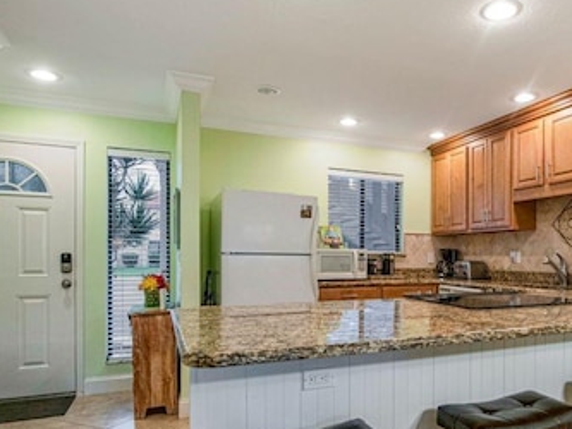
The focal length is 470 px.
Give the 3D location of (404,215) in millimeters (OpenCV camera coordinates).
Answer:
(1296, 15, 4883)

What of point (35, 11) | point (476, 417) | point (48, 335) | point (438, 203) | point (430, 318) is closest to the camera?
point (476, 417)

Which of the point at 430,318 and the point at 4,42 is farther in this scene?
the point at 4,42

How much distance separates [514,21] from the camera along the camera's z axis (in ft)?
7.55

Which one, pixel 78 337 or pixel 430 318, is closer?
pixel 430 318

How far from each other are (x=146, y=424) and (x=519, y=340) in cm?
256

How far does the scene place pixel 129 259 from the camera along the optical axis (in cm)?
428

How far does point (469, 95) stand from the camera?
3.38 meters

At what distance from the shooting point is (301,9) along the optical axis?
2398 millimetres

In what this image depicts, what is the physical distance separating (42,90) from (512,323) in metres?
3.71

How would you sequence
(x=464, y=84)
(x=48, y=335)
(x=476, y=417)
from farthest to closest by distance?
(x=48, y=335) → (x=464, y=84) → (x=476, y=417)

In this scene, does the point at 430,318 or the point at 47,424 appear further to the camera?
the point at 47,424

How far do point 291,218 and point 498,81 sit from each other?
1.83 m

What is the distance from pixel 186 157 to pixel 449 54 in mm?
1857

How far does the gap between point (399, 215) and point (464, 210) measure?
0.77 metres

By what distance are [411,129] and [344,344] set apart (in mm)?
3426

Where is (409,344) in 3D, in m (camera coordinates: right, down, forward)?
(0.40, 0.41, 1.40)

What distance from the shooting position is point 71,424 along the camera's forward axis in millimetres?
3310

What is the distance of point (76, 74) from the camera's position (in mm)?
3539

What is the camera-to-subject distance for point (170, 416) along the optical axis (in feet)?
11.2

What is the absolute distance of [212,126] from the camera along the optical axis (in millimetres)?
4456

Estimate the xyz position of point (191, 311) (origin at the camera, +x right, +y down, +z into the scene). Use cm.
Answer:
(-42, 47, 227)

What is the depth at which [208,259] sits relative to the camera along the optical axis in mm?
4266
